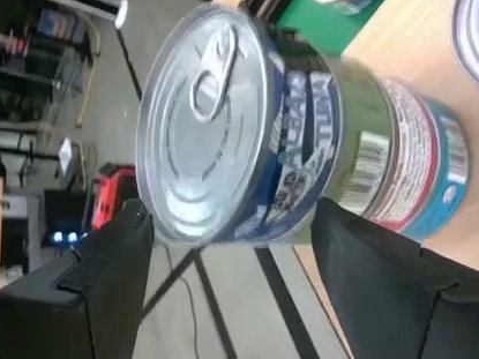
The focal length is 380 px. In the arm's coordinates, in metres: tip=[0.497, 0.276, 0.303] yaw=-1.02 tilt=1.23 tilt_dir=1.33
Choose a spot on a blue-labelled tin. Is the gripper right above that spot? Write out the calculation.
Blue-labelled tin: pixel (226, 133)
Where the gripper would land: (246, 221)
Gap right in the picture ≈ 0.001 m
Gap up in the picture ≈ 0.027 m
Picture right, in the arm's axes = (cos(yaw), sin(yaw)) = (cos(-1.02), sin(-1.02)) = (0.523, -0.852)
Picture up, in the arm's axes = (-sin(yaw), cos(yaw)) = (0.852, 0.523)
Move = gap right · picture right + gap up · picture up = 0.001 · (0.523, -0.852) + 0.027 · (0.852, 0.523) = (0.024, 0.013) m
New position = tip + move = (0.497, 0.276) + (0.024, 0.013) = (0.521, 0.289) m
Distance to move = √(0.024² + 0.013²) = 0.027 m
Lined up (within 0.02 m)? 0.027 ≥ 0.02, so no
